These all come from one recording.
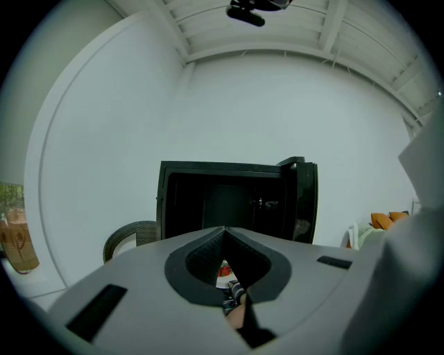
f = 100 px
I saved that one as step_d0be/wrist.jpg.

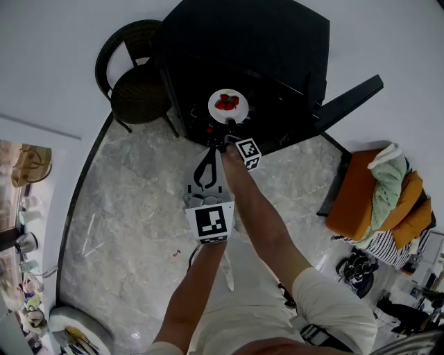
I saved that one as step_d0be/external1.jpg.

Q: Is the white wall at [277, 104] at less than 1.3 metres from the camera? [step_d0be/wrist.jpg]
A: yep
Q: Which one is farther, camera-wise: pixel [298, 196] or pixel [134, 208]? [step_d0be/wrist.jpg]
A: pixel [134, 208]
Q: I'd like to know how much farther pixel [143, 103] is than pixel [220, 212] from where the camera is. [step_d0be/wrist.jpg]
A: 0.137 metres
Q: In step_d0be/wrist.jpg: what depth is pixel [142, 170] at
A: 0.753 metres
